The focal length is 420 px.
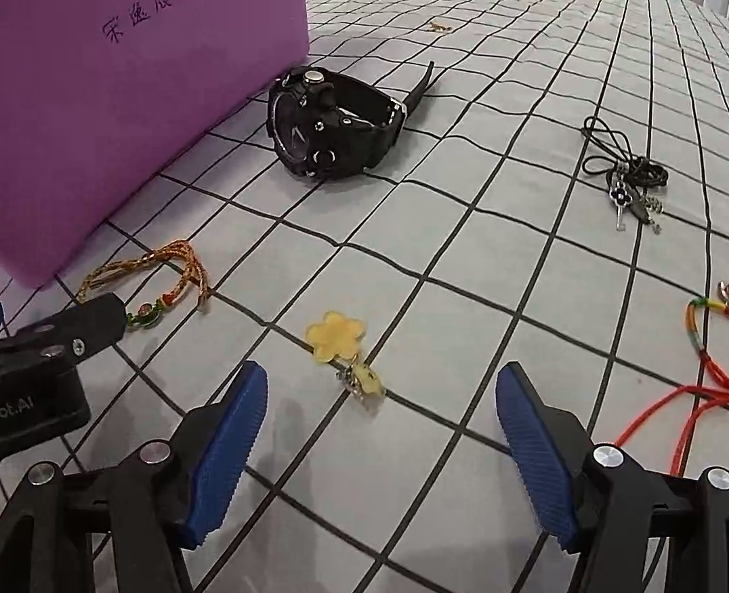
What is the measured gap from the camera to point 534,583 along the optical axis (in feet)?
0.30

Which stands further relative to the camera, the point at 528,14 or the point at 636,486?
the point at 528,14

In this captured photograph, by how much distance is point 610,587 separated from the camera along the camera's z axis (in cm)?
4.4

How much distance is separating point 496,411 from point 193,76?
249mm

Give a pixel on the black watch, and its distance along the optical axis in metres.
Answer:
[334, 124], 0.174 metres

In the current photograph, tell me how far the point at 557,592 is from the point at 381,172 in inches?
7.64

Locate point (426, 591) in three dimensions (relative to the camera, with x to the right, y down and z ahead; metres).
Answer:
(0.016, 0.083, 0.095)

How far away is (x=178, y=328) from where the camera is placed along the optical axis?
0.16 meters

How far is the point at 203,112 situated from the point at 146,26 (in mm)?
79

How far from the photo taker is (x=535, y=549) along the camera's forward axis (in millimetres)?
97

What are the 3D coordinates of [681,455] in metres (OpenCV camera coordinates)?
(0.105, 0.055, 0.102)

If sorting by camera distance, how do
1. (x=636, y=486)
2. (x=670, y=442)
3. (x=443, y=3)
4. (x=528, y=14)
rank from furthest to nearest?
(x=443, y=3)
(x=528, y=14)
(x=670, y=442)
(x=636, y=486)

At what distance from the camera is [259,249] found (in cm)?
18.2

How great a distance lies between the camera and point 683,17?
0.40m

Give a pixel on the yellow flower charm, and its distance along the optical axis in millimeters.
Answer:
(337, 337), 149 millimeters

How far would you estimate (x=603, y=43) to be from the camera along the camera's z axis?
305mm

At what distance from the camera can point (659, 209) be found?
16.5cm

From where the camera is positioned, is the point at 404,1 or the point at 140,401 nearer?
the point at 140,401

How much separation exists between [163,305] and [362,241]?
0.09 meters

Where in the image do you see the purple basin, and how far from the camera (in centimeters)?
(93, 70), 15.8 centimeters
